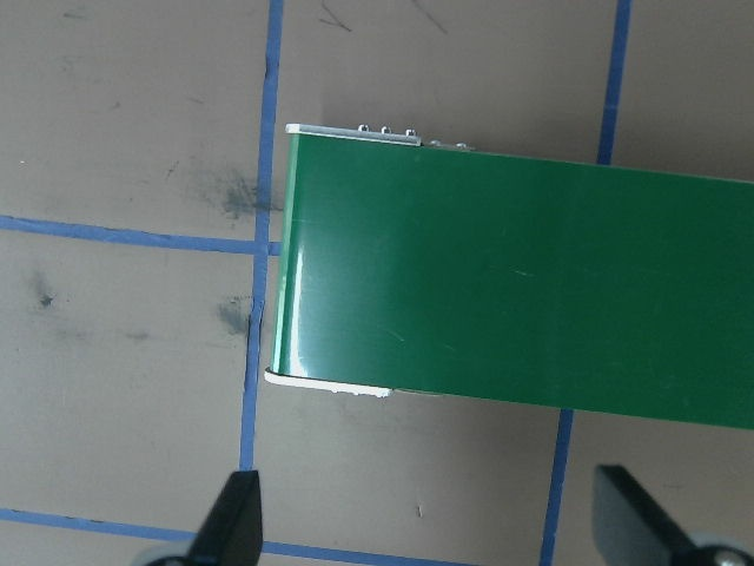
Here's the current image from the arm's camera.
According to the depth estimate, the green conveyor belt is 333 millimeters from the camera.
